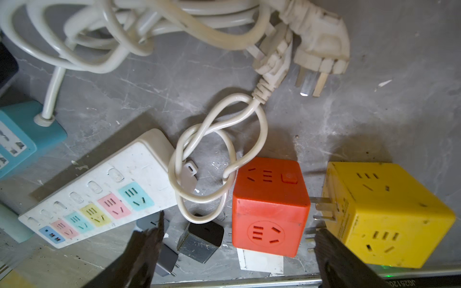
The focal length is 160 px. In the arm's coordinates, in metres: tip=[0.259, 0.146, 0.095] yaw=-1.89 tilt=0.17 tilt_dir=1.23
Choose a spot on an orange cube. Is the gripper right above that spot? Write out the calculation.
Orange cube: at (269, 207)
Where the gripper would land: (243, 189)
Error right in the picture ≈ 0.021 m
Error up in the picture ≈ -0.007 m
Picture right, in the arm's axes = (cos(yaw), sin(yaw)) = (cos(-1.89), sin(-1.89)) = (-0.314, -0.949)
Picture up, in the arm's axes = (-sin(yaw), cos(yaw)) = (0.949, -0.314)
Move = error right × picture right + error up × picture up = 0.021 × (-0.314, -0.949) + (-0.007) × (0.949, -0.314) = (-0.013, -0.018) m
Goal = tip + move = (0.259, 0.146) + (-0.013, -0.018) = (0.246, 0.128) m
Distance to move = √((-0.013)² + (-0.018)²) = 0.022 m
Lined up (within 0.02 m)? 0.022 ≥ 0.02, so no
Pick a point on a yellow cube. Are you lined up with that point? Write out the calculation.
Yellow cube: at (389, 214)
Where the gripper would land: (243, 189)
Error right in the picture ≈ 0.100 m
Error up in the picture ≈ 0.000 m
Picture right, in the arm's axes = (cos(yaw), sin(yaw)) = (cos(-1.89), sin(-1.89)) = (-0.314, -0.949)
Picture up, in the arm's axes = (-sin(yaw), cos(yaw)) = (0.949, -0.314)
Move = error right × picture right + error up × picture up = 0.100 × (-0.314, -0.949) + 0.000 × (0.949, -0.314) = (-0.031, -0.095) m
Goal = tip + move = (0.259, 0.146) + (-0.031, -0.095) = (0.228, 0.051) m
Distance to move = √((-0.031)² + (-0.095)²) = 0.100 m
Lined up (within 0.02 m)? 0.100 ≥ 0.02, so no
